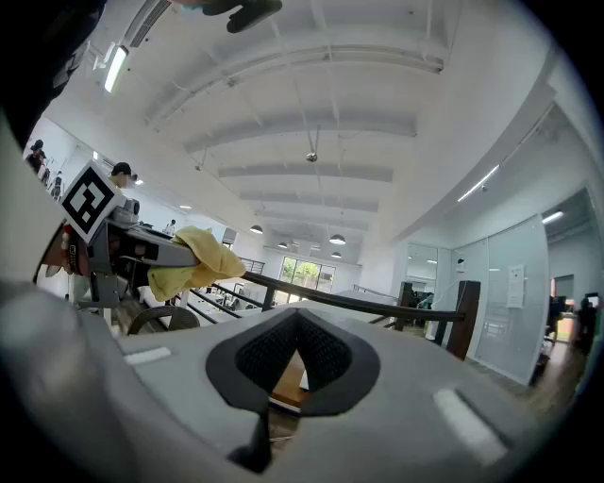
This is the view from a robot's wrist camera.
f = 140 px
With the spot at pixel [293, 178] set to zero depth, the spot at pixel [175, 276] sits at -4.08 m.
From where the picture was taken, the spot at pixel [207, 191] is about 4.72 m away.
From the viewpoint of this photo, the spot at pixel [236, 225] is 5.52 m away.
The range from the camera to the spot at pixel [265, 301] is 1.10 m.
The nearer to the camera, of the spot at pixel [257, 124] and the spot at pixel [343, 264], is the spot at pixel [257, 124].
